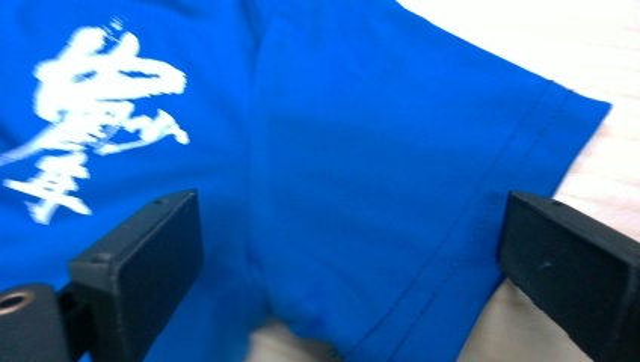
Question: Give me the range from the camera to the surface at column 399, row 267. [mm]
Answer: Close to 88 mm.

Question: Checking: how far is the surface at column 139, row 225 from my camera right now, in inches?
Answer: The surface at column 139, row 225 sits about 2.7 in away.

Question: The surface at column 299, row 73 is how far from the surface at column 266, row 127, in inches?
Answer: It comes to 1.0 in.

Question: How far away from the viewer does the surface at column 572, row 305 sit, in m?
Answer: Roughly 0.065 m from the viewpoint.

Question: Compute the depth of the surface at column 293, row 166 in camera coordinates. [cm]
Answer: Roughly 10.1 cm.

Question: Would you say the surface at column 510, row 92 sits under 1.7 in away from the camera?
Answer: no

